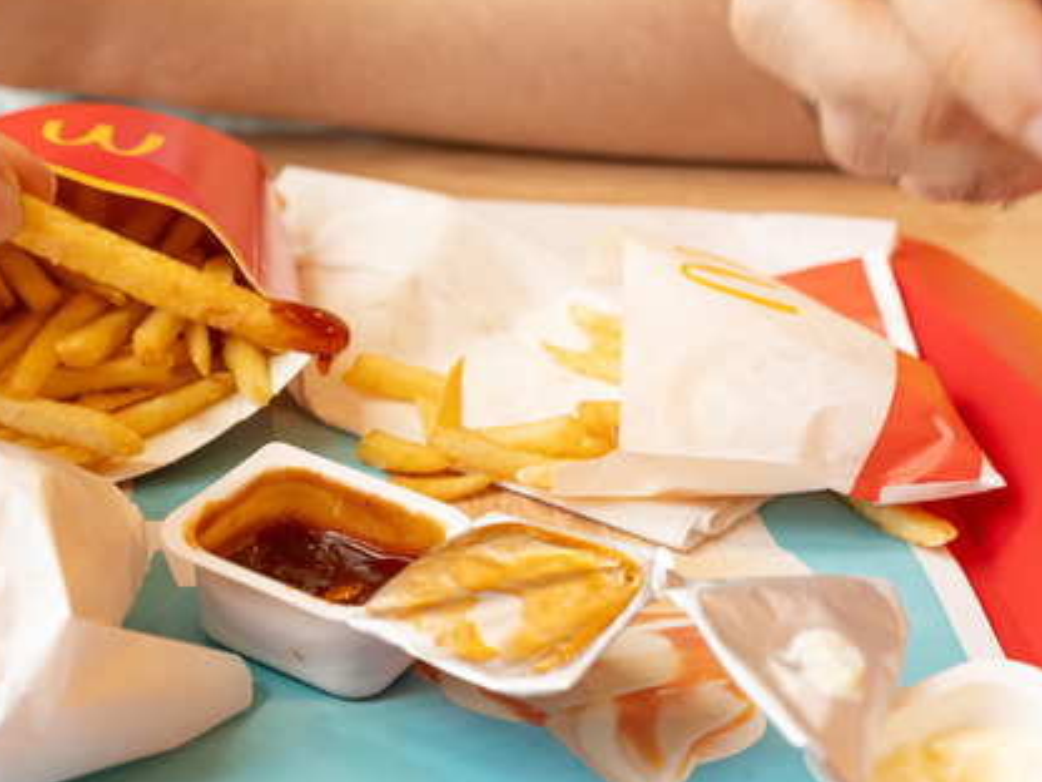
Input: I'd like the distance from the camera to the red fry carton at pixel x=121, y=184.
Output: Roughly 41.6 centimeters.
